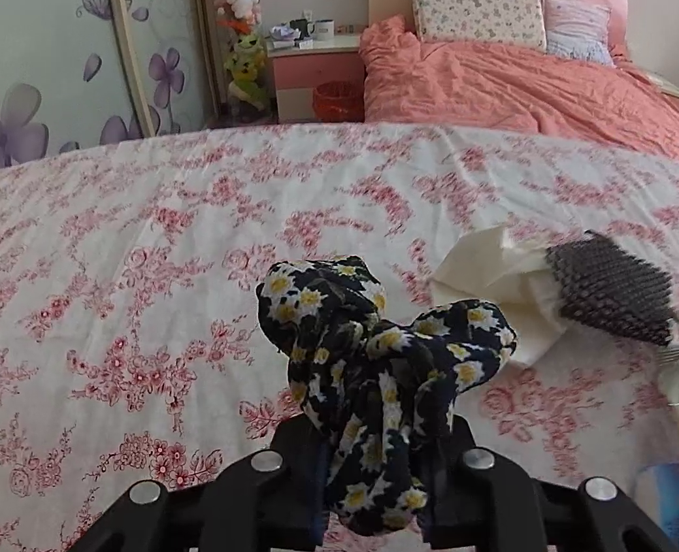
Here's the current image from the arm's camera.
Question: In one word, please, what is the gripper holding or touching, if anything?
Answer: Fabric

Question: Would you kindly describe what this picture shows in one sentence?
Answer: A black two-jawed gripper holds a dark fabric piece with a daisy print above a white surface covered in red flowers, with a pink bed, a bedside cabinet and a flower-decorated wardrobe behind.

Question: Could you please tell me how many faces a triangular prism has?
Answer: Five faces

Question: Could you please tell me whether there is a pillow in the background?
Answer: Yes, there is.

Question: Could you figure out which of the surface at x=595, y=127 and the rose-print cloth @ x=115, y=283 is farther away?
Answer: surface at x=595, y=127

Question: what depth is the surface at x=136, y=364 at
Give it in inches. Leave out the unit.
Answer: 7.7

